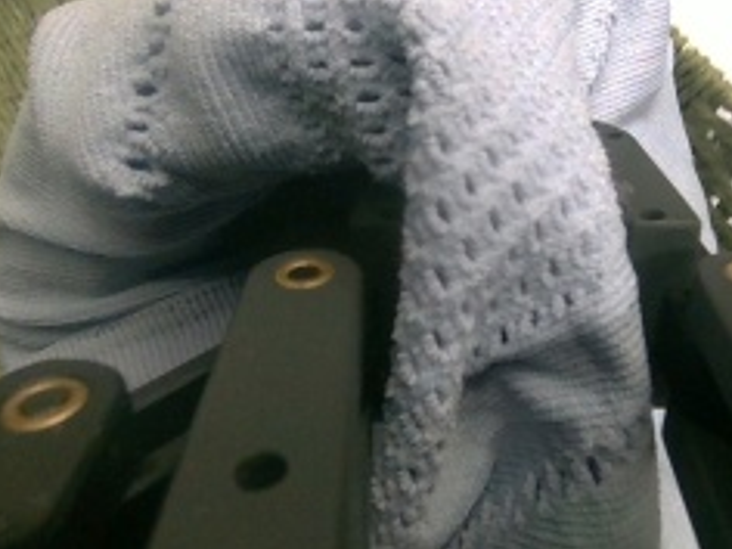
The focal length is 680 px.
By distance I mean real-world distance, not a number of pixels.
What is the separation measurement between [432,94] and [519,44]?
0.01 m

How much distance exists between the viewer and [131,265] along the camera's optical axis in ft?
0.35

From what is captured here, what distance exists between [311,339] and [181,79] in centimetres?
3.9

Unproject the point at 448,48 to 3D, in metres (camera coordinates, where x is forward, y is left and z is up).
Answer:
(0.072, -0.009, 0.025)

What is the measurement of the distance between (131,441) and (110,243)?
0.134 feet

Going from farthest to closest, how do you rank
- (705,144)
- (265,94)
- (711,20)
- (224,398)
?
(711,20) → (705,144) → (265,94) → (224,398)

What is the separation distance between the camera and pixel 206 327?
0.11 meters

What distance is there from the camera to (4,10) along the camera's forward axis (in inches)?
11.10

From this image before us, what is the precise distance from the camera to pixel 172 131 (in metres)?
0.09

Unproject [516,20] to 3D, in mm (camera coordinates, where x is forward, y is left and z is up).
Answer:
(78, -18, 31)

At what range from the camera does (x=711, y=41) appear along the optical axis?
32.6 centimetres

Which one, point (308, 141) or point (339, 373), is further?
point (308, 141)

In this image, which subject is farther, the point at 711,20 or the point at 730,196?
the point at 711,20

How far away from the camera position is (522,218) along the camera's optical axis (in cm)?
7.1

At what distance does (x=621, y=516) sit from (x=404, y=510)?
0.03 meters

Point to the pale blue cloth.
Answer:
(410,147)

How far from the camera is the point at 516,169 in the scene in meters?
0.07

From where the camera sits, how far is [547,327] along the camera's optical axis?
7.4 cm
